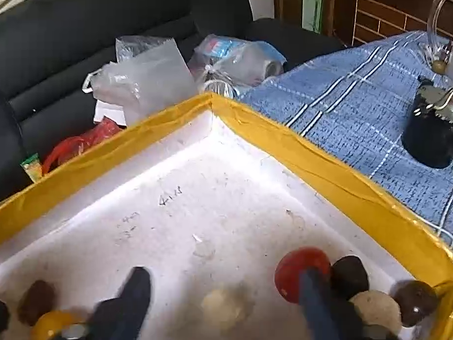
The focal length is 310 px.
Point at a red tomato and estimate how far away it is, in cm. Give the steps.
Position in the image: (300, 259)
Edge pixels: (277, 289), (324, 253)
Size in the image = √((324 - 277)² + (289 - 253)²) = 59 px
True size ≈ 3.1 cm
Depth = focal length · true size / size in the image = 310 · 3.1 / 59 = 16.3 cm
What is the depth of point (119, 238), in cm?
19.0
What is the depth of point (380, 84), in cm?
30.2
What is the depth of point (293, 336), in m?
0.15
